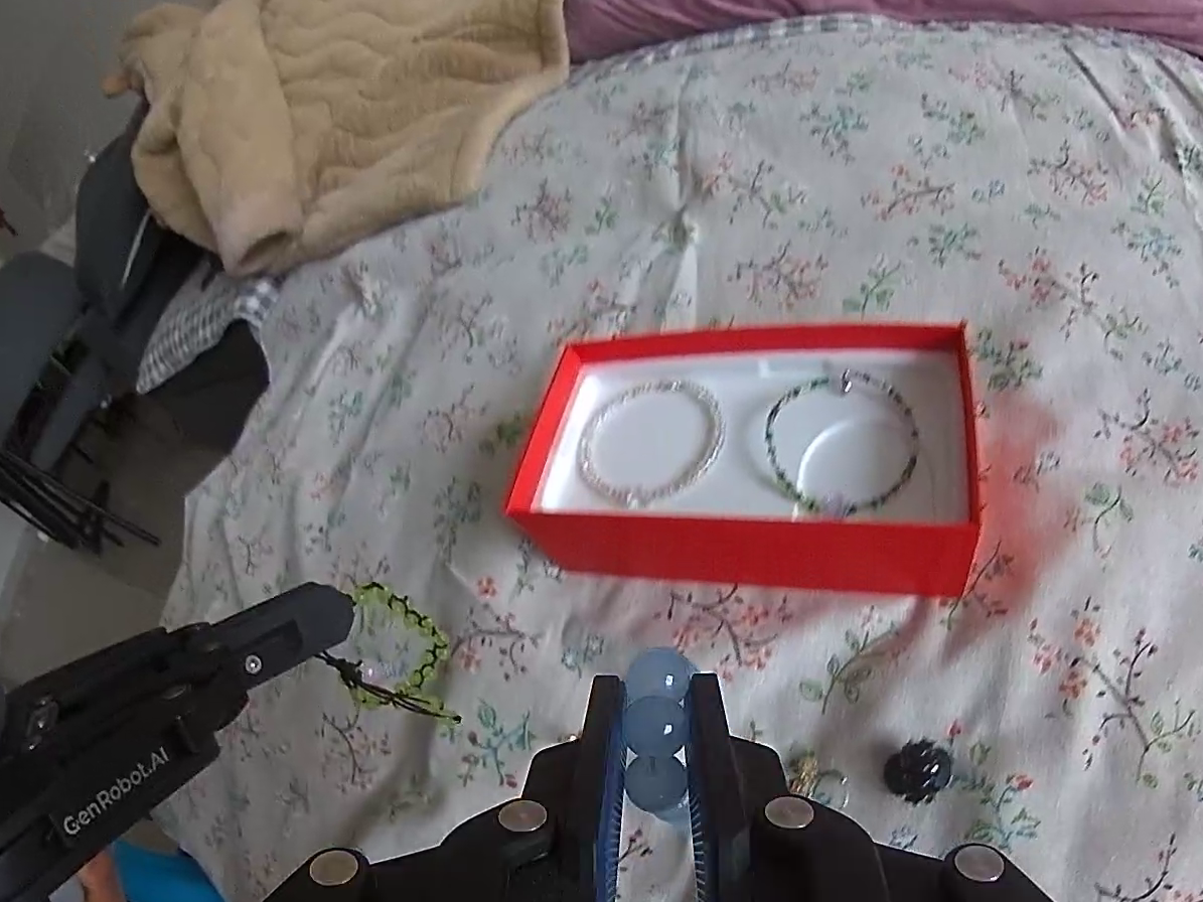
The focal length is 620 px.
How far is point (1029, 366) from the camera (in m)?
0.248
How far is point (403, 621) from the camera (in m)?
0.304
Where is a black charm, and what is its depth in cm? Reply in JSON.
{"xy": [919, 768], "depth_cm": 18.6}
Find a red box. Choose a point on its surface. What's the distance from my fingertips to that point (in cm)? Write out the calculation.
Where the fingertips would meet: pixel (664, 708), depth ~ 12.9 cm
Red box: pixel (925, 559), depth ~ 20.0 cm
Ahead = object depth - fingertip depth = 20.0 - 12.9 = 7.1 cm
Right of the fingertips ~ 9.1 cm
Down from the fingertips ~ -2.9 cm
Distance = sqrt(ahead**2 + right**2 + down**2) = sqrt(7.1**2 + 9.1**2 + (-2.9)**2) = 11.9 cm
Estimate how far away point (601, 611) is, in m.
0.273
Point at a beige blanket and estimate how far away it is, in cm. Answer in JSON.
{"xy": [304, 150], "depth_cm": 57.2}
